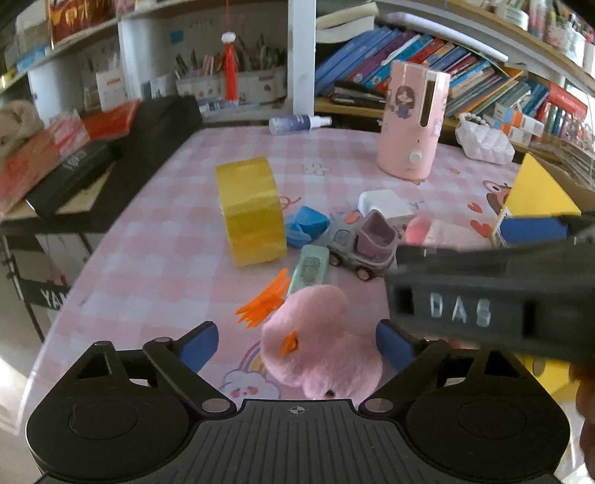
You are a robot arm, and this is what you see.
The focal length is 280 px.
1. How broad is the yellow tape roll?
4.3 cm.
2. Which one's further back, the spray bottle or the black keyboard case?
The spray bottle.
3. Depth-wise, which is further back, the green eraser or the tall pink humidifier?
The tall pink humidifier.
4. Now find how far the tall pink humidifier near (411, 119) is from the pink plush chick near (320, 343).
30.7 cm.
